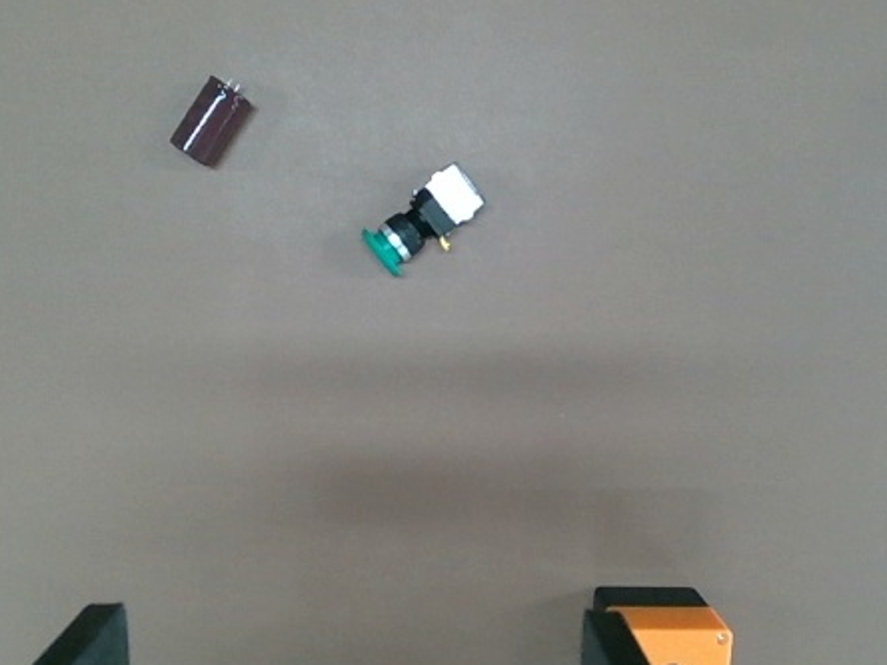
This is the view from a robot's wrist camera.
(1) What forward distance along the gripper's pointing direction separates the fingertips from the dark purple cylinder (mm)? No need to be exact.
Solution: 351 mm
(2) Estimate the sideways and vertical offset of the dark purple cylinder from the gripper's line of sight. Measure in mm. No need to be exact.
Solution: left: 112 mm and up: 163 mm
